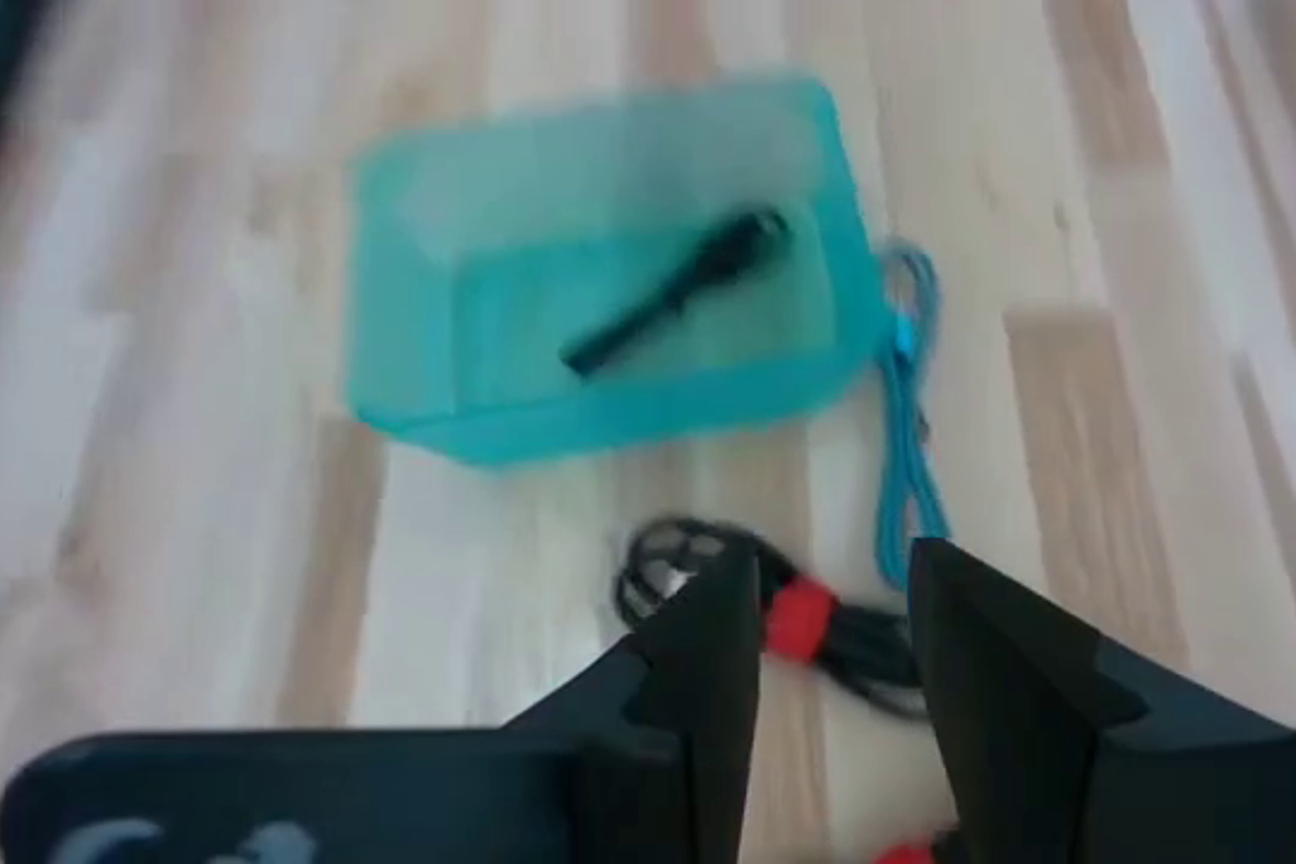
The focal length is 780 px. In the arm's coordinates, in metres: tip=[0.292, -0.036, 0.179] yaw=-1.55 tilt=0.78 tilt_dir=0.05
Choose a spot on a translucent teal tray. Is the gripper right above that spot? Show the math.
Translucent teal tray: pixel (531, 214)
Where the gripper would land: (807, 707)
Error right in the image ≈ -0.123 m
Error up in the image ≈ 0.217 m
Image right, in the arm's axes = (cos(yaw), sin(yaw)) = (cos(-1.55), sin(-1.55)) = (0.021, -1.000)
Image up, in the arm's axes = (-sin(yaw), cos(yaw)) = (1.000, 0.021)
Move = error right × image right + error up × image up = -0.123 × (0.021, -1.000) + 0.217 × (1.000, 0.021) = (0.214, 0.128) m
Goal = tip + move = (0.292, -0.036) + (0.214, 0.128) = (0.506, 0.092) m
Distance to move = √(0.214² + 0.128²) = 0.249 m
Lined up (within 0.02 m)? 0.249 ≥ 0.02, so no
